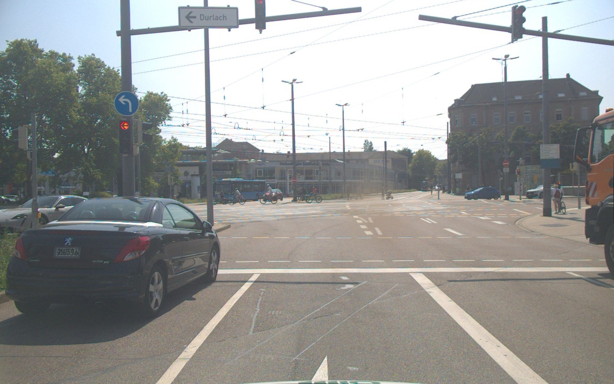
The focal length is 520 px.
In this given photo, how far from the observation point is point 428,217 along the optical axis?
27.5 metres

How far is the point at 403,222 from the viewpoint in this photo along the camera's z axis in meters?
24.6

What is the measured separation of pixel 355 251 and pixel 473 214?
1772 centimetres

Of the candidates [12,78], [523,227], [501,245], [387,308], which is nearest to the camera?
[387,308]

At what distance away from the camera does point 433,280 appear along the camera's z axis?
29.3 ft

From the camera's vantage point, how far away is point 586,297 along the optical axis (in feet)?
25.1

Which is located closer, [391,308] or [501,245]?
[391,308]

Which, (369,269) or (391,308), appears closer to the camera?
(391,308)

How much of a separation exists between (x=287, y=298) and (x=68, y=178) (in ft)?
259

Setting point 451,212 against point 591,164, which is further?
point 451,212

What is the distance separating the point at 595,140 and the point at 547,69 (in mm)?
20099

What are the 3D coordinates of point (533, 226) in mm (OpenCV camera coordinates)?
(9556, 1538, 22227)

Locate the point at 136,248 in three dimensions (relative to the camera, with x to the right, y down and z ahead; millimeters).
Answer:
(-2010, 654, 5909)

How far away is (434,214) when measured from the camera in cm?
2999

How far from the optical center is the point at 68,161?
224 ft

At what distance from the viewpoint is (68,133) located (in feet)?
216

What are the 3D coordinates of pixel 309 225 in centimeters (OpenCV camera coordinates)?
(-11, 152, 2267)

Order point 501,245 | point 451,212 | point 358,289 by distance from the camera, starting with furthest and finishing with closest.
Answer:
point 451,212 > point 501,245 > point 358,289

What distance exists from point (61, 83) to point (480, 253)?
59959 millimetres

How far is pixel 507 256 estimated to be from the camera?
40.8ft

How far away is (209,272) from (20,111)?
72.5m

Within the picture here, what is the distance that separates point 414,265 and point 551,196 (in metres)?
20.9

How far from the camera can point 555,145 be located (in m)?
28.2
